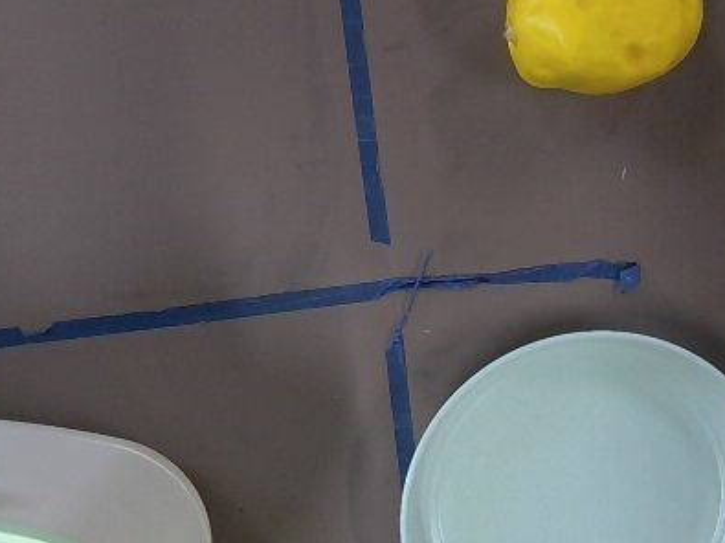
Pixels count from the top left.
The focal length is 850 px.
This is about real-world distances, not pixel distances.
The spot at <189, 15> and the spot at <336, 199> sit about 11 centimeters from each other.
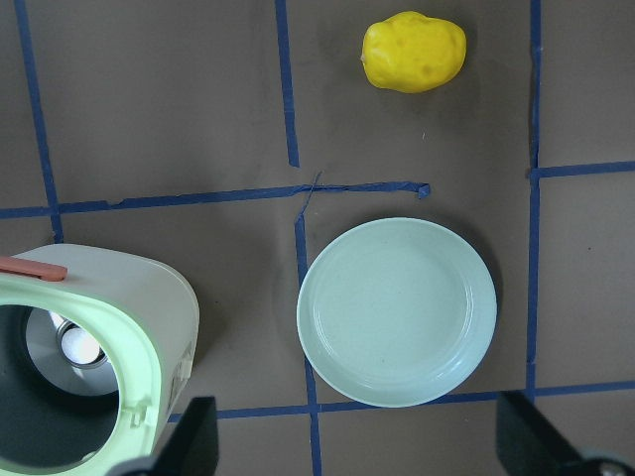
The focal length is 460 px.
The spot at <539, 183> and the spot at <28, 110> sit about 50 centimeters from each other.
